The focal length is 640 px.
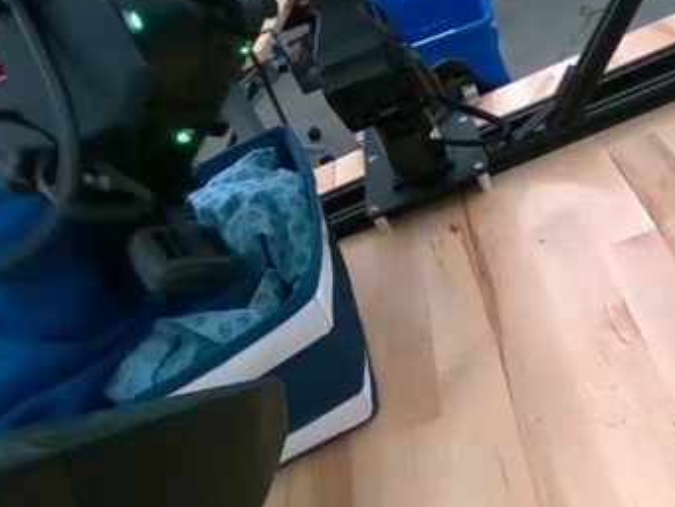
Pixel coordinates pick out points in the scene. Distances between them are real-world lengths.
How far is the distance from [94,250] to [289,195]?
0.470ft

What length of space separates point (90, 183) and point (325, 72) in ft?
0.881

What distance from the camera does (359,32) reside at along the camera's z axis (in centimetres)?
55.2

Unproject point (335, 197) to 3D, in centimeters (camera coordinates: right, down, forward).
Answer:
(0.1, -5.9, 69.7)

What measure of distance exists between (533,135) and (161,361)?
15.56 inches

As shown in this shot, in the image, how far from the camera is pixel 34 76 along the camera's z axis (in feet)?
0.996

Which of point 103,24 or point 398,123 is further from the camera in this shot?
point 398,123

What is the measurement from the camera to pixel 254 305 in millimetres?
418

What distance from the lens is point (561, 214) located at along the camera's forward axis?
0.519 m

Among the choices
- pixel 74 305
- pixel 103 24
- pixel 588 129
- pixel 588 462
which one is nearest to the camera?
pixel 103 24

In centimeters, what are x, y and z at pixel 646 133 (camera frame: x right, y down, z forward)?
(27.8, -11.0, 54.7)

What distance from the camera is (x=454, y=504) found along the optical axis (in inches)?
14.18

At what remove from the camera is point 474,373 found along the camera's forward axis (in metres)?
0.432

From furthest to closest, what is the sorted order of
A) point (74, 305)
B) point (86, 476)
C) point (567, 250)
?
1. point (567, 250)
2. point (74, 305)
3. point (86, 476)

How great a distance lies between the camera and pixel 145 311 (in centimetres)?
39.6

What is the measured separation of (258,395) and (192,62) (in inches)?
10.60

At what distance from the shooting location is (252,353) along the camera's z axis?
367 millimetres

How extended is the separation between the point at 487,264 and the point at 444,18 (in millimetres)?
1784

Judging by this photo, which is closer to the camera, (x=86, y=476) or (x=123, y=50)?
(x=86, y=476)

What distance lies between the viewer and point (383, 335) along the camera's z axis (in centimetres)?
51.3

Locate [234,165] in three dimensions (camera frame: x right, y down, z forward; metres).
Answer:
(-0.081, -0.071, 0.558)

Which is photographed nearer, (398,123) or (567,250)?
(567,250)

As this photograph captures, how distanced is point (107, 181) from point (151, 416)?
302mm
